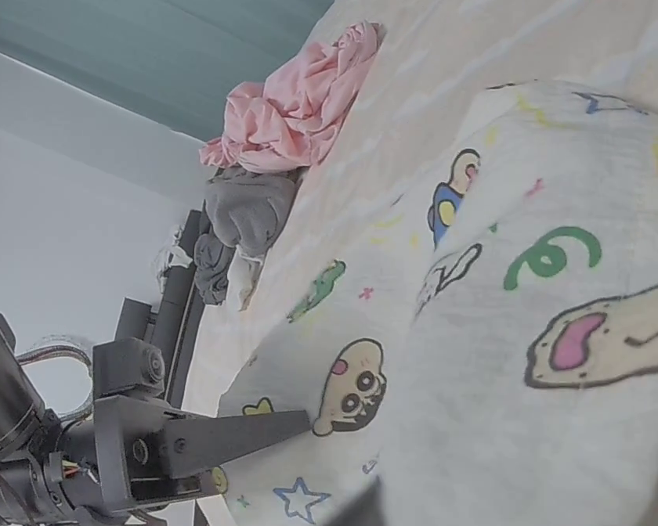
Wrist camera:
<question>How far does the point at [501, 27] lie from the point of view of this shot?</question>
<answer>23.5 cm.</answer>
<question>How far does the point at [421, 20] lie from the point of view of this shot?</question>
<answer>38.7 cm.</answer>
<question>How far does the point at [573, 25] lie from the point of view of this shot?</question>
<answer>16.9 cm.</answer>
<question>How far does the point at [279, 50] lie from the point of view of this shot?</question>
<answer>190.1 cm.</answer>
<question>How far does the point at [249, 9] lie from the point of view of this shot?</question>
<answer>170.2 cm.</answer>
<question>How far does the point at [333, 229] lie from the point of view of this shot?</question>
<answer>39.3 cm.</answer>
